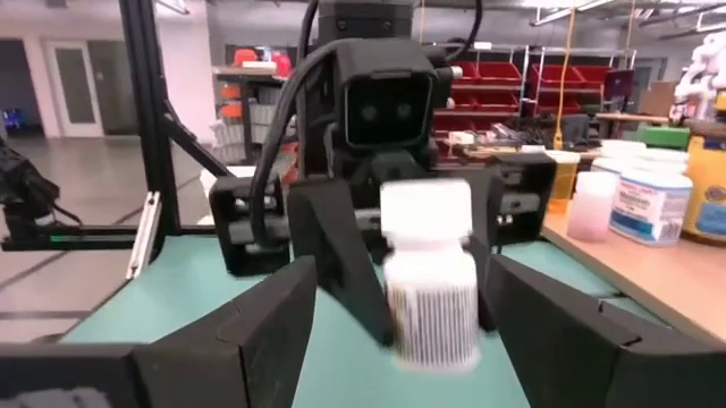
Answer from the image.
1. Estimate the left/right move needed to align the gripper with the blue label at column 711, row 213. Give it in cm. No need to be exact.
30 centimetres right
2. In this wrist-cam shot, is the white cap at column 424, row 204 on the left or the right side of the fingers?
right
3. How much more must the gripper move forward for its fingers to be level with the white bottle at column 429, row 268 in cm? No need to be exact.
about 2 centimetres
4. Is the white bottle at column 429, row 268 leftward or rightward of the gripper?
right
5. The blue label at column 711, row 213: still ahead of the fingertips after they advance 8.9 centimetres in the direction they face?
yes
